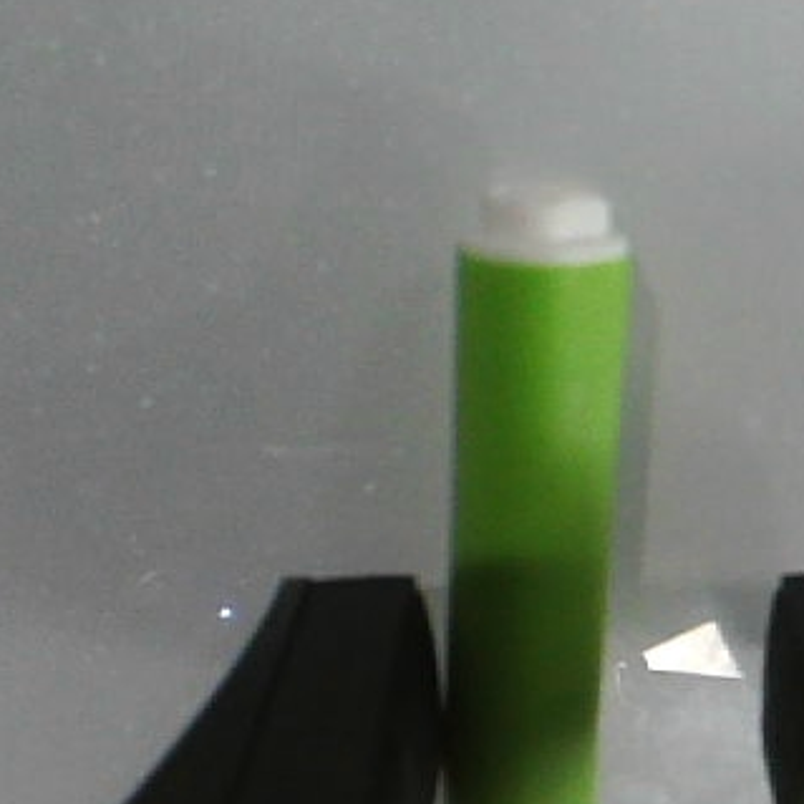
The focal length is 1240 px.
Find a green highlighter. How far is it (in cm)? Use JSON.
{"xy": [543, 278], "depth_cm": 9.8}
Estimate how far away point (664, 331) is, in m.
0.120
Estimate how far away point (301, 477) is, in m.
0.122
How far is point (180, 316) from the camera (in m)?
0.118
